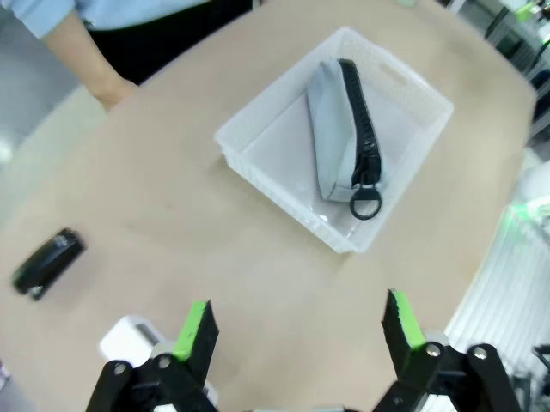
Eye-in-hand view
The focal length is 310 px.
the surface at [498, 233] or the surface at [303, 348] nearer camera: surface at [303, 348]
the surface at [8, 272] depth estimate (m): 0.334
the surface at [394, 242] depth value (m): 0.415
